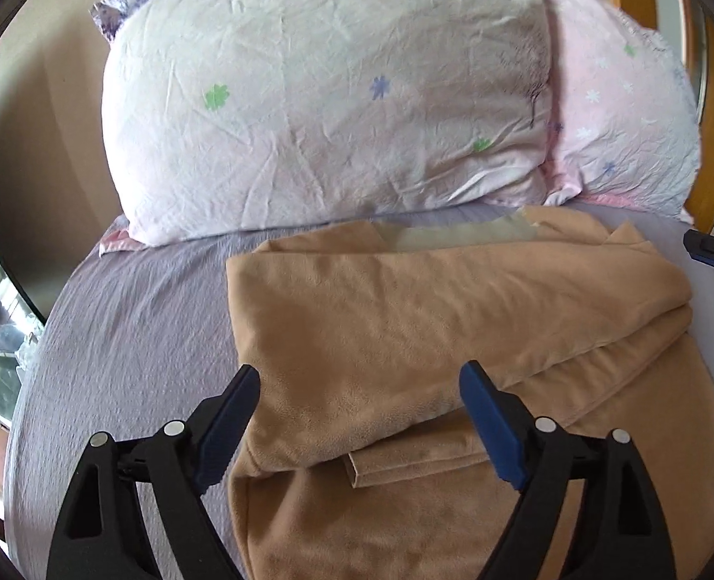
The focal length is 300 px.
How far into the scene is the tan fleece garment @ (409, 330), counting from the camera (centimeters)? Answer: approx. 21.9cm
Distance from the lilac bed sheet @ (136, 321) to the spot at (305, 94) (centimeters)? Answer: approx. 27.7cm
depth from camera for the lilac bed sheet @ (136, 321)
(in centimeters) Answer: approx. 24.6cm
Estimate the distance that separates the tan fleece garment @ (409, 330) and the spot at (455, 72). (in centimeters) Answer: approx. 24.8cm
If I'm looking through this camera, how far away is the spot at (223, 230) (centimeters)? Answer: approx. 28.8cm
